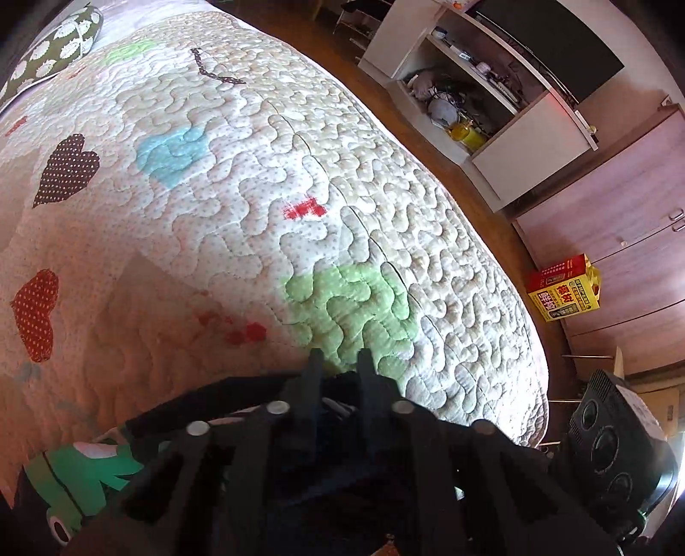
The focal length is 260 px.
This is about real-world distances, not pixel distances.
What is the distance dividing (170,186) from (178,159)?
0.023 metres

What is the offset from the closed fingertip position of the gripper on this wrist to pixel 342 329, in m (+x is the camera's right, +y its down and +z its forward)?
(0.002, -0.011, 0.017)

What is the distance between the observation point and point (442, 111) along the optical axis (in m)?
0.979

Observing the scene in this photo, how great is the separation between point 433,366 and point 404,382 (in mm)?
28

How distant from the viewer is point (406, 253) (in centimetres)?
18.4

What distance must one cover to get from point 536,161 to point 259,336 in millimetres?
1254

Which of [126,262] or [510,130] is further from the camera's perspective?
[510,130]

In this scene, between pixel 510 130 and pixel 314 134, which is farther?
pixel 510 130

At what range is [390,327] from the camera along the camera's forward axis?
159 mm

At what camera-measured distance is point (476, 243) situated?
212 mm

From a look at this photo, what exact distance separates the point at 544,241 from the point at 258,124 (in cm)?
144.0

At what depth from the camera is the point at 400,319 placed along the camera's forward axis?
0.166 meters

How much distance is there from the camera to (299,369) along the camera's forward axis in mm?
132

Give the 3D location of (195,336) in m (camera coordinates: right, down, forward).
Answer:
(-0.073, 0.025, 0.118)

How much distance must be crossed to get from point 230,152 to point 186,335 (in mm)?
119

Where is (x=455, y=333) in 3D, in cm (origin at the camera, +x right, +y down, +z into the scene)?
(8.5, 3.4, 18.1)

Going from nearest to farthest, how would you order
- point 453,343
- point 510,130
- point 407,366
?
point 407,366, point 453,343, point 510,130

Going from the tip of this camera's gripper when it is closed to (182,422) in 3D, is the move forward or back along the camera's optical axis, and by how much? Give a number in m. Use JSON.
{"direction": "back", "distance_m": 0.039}

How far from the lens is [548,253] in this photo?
41.79 inches

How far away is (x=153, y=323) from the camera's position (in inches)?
4.36

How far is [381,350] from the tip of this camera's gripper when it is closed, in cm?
3.2

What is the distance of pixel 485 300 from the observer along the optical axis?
0.650ft

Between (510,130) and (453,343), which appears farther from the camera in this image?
(510,130)

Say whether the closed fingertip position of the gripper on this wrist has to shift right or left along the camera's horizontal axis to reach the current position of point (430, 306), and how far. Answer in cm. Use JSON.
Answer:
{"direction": "right", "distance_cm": 6.4}

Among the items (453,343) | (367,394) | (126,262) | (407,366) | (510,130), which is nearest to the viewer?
(367,394)

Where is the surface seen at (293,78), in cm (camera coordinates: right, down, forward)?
(-4.4, -19.6, 18.6)

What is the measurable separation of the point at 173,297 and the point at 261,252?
0.055 m
